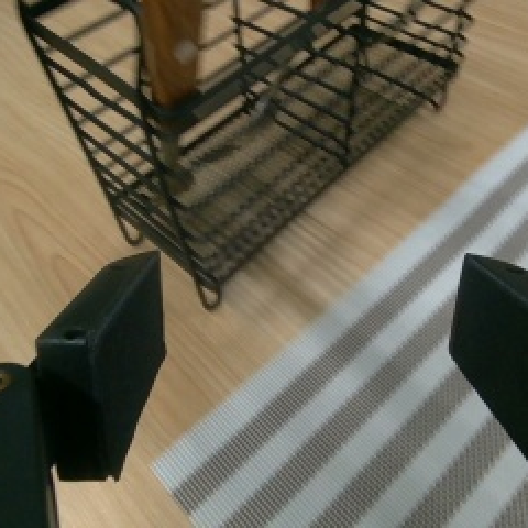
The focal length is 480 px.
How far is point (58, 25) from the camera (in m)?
0.42
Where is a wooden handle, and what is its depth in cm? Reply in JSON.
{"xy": [163, 27], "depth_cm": 10.9}
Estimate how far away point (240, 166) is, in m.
0.30
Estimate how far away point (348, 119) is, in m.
0.23
